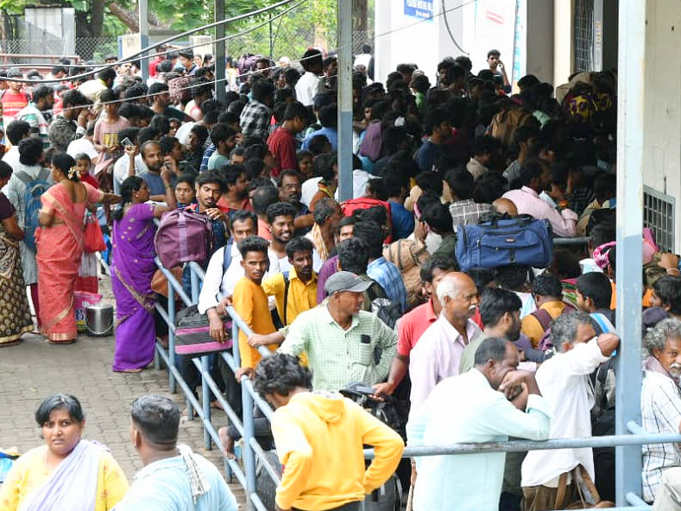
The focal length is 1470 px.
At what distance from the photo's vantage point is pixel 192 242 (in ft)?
32.3

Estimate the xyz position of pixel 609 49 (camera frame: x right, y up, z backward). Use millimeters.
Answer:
(3325, 2542, -18098)

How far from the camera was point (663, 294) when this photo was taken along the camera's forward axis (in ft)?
23.9

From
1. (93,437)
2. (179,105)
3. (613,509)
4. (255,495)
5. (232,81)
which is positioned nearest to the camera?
(613,509)

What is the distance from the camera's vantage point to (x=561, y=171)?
10.8 m

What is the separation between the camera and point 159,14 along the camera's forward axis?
3481 cm

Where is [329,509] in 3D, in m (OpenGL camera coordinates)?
(-0.04, -0.97, -5.64)

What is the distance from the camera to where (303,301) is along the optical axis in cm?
835

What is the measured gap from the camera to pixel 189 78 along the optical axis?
65.7ft

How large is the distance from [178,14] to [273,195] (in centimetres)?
2605

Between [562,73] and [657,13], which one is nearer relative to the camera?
[657,13]

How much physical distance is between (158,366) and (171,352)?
1042 millimetres

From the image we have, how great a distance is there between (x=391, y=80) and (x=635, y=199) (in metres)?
11.5

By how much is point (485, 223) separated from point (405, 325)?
4.82 ft

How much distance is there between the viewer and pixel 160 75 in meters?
22.3

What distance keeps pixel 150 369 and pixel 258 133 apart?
3.85 m

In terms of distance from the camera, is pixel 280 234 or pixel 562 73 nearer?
pixel 280 234

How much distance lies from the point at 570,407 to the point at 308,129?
848 centimetres

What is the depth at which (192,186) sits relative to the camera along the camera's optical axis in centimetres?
1071

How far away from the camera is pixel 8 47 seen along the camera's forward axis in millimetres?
30106

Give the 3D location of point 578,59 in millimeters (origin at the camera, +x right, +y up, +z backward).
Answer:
(3258, 2674, -20051)

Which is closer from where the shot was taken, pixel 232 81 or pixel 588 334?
pixel 588 334

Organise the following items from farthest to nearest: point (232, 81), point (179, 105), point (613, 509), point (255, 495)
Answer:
point (232, 81), point (179, 105), point (255, 495), point (613, 509)
